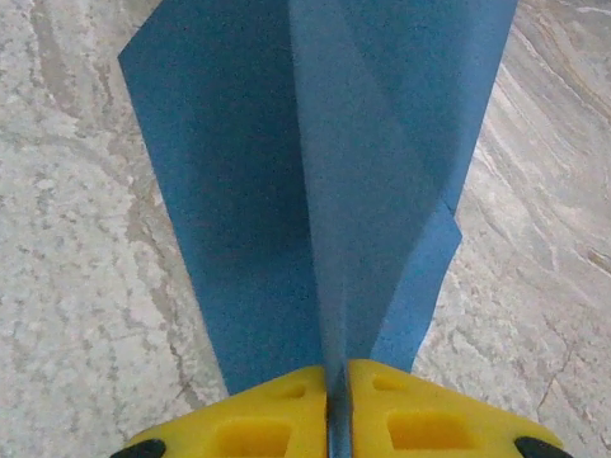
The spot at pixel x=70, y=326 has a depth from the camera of 104 mm.
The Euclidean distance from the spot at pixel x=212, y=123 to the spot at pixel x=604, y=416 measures 121 mm.
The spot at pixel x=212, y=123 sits 124 mm from the camera.
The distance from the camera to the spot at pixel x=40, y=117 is 116 mm.
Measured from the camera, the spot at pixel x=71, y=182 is 113 mm away.
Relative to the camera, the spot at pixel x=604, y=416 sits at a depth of 120 mm.
